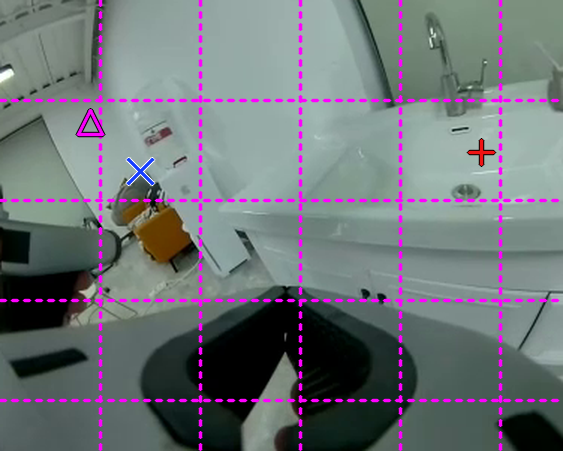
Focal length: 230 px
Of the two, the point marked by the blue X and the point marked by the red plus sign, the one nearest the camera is the point marked by the red plus sign.
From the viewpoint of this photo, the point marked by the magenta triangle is 2.7 m away.
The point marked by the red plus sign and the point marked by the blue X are 3.9 m apart.
